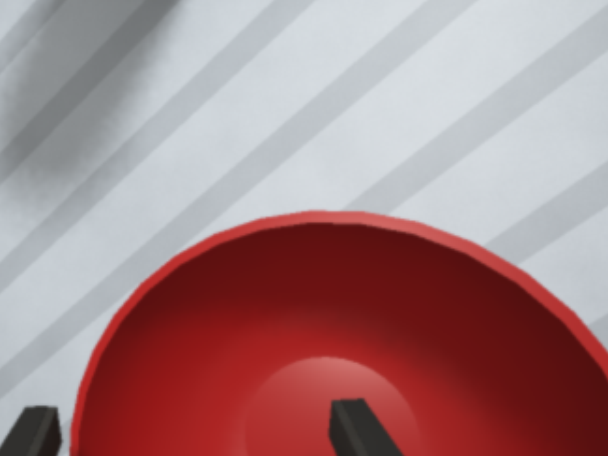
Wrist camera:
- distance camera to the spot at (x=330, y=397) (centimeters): 17.4
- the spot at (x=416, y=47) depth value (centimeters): 18.6
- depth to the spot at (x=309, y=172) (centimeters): 18.6
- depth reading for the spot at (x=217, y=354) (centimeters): 17.2
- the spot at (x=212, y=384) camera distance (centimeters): 17.4
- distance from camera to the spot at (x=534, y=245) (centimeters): 17.6
